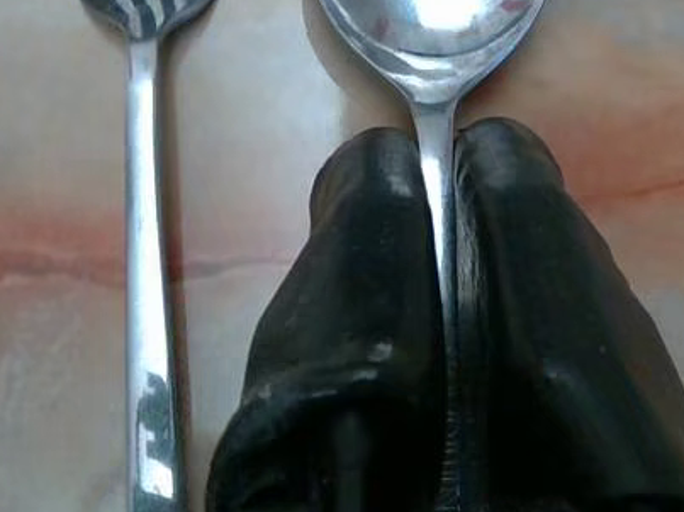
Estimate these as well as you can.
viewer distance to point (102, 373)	9.4 cm
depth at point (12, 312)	9.7 cm
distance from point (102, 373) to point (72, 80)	4.6 cm
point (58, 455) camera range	9.2 cm
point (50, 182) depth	10.2 cm
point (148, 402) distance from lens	9.0 cm
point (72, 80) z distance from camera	10.7 cm
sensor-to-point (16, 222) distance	10.0 cm
